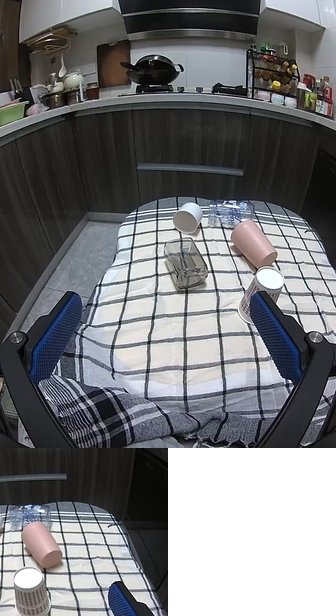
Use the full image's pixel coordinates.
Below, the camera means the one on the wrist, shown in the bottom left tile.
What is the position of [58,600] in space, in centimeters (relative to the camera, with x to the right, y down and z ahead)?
(-5.0, 14.6, 37.5)

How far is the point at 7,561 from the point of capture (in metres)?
0.45

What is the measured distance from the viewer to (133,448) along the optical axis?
1.01 meters

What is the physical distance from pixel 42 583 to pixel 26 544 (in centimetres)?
18.2

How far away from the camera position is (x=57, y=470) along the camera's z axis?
1.07 metres

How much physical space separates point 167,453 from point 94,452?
475 millimetres

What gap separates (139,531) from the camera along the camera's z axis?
1.08 metres

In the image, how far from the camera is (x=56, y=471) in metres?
1.08

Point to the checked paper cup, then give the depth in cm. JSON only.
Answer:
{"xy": [32, 594], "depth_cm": 29.6}

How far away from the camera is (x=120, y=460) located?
3.529 feet

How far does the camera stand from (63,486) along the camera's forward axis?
44.89 inches

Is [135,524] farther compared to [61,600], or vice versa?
[135,524]

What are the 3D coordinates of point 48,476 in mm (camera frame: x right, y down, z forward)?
(-209, -339, 1086)

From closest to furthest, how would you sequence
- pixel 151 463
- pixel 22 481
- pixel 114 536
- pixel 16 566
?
pixel 16 566 < pixel 114 536 < pixel 151 463 < pixel 22 481

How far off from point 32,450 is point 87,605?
3.002 ft

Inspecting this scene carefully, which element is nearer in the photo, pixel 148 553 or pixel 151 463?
pixel 151 463

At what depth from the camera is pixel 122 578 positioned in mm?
440

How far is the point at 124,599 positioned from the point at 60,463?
3.474ft
